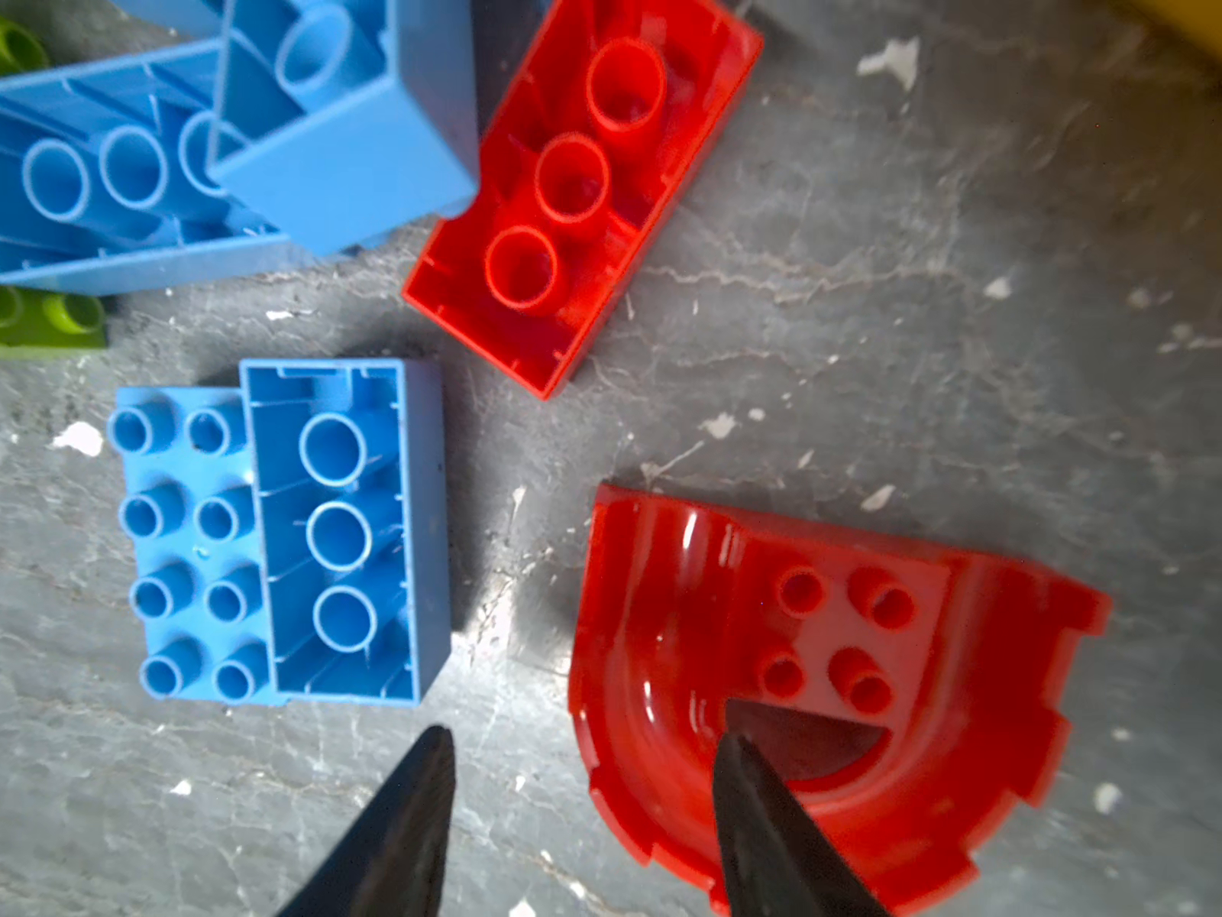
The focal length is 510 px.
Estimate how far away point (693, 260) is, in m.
0.108
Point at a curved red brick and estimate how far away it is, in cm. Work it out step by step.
Position in the image: (836, 627)
Endpoints: (569, 682), (1055, 769)
Span in the image = √((1055 − 569)² + (769 − 682)²) = 494 px
Physical span ≈ 9.2 cm
Distance = focal length × physical span / span in the image = 510 × 9.2 / 494 = 9.5 cm
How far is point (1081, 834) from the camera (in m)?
0.118
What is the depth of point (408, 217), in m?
0.078
